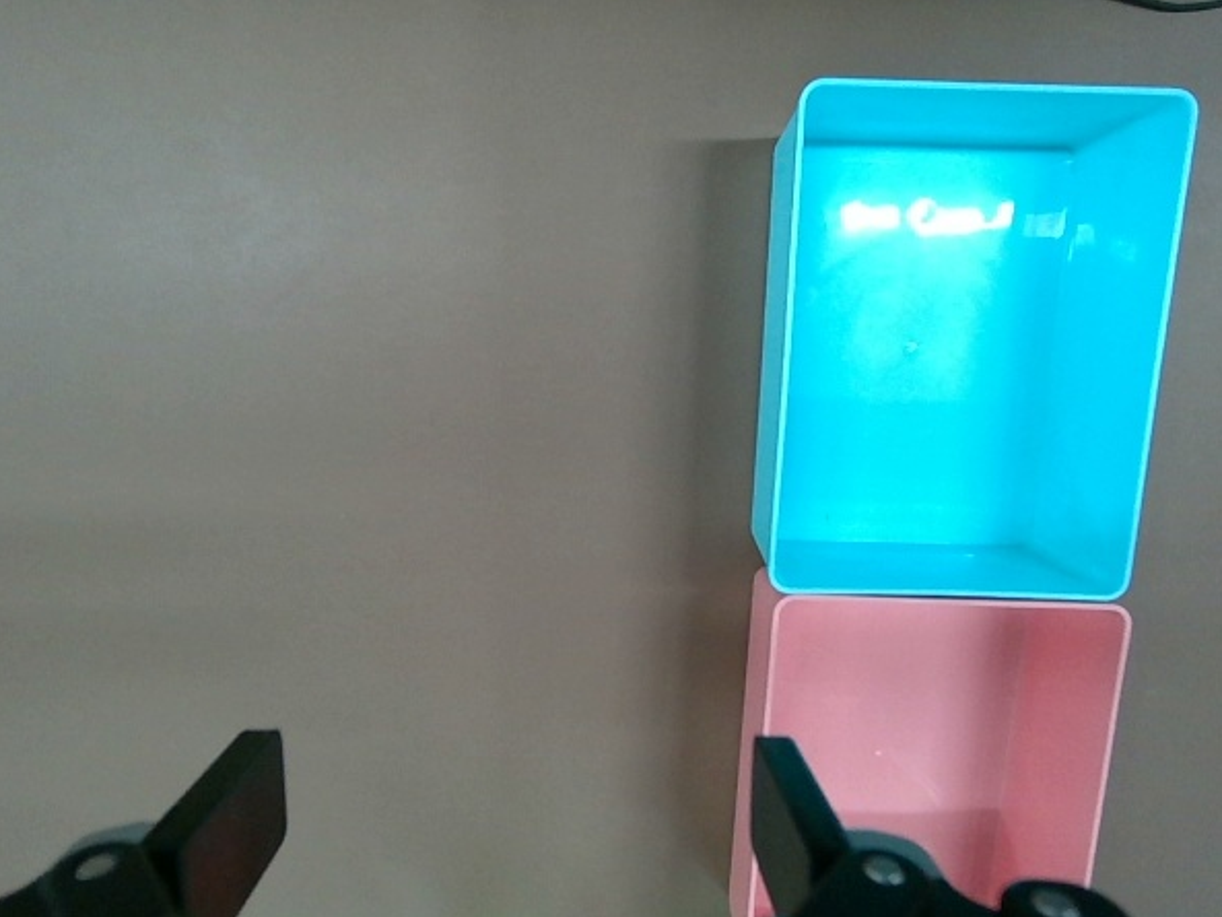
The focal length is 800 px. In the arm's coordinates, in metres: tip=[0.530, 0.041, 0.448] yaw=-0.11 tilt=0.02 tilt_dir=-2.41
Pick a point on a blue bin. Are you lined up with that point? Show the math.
Blue bin: at (779, 378)
Spot straight below the gripper: (566, 463)
Gap right in the image ≈ 0.140 m
Gap up in the image ≈ 0.066 m
Image right, in the arm's axes = (cos(yaw), sin(yaw)) = (cos(-0.11), sin(-0.11)) = (0.994, -0.110)
Image up, in the arm's axes = (-sin(yaw), cos(yaw)) = (0.110, 0.994)
Move = gap right * image right + gap up * image up = 0.140 * (0.994, -0.110) + 0.066 * (0.110, 0.994) = (0.146, 0.050) m
Target = tip + move = (0.530, 0.041) + (0.146, 0.050) = (0.676, 0.091) m
Distance to move = sqrt(0.146^2 + 0.050^2) = 0.154 m
Lined up (within 0.02 m)? 0.154 >= 0.02, so no
